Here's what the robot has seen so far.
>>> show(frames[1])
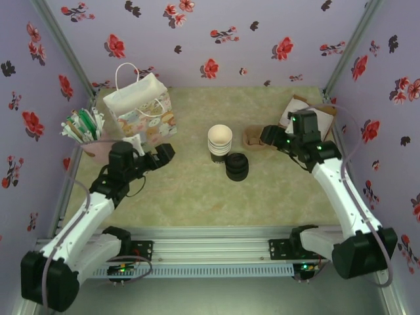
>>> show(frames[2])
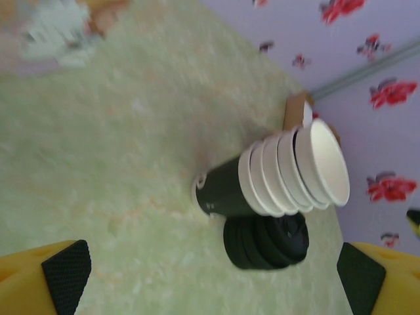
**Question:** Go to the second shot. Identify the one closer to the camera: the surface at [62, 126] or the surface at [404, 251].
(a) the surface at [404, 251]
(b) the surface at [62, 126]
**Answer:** b

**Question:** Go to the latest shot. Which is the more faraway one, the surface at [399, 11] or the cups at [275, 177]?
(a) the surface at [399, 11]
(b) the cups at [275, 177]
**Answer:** a

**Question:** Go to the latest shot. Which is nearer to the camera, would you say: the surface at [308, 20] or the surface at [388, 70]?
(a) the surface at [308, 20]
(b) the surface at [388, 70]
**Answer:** a

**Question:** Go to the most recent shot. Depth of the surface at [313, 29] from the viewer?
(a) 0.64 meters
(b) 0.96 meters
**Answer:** a

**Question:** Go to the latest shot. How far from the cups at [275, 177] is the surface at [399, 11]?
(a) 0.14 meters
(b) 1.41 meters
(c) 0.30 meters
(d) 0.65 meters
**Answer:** d

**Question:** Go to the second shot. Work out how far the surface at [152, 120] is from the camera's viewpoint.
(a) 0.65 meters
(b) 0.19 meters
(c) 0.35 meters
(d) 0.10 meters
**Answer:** c

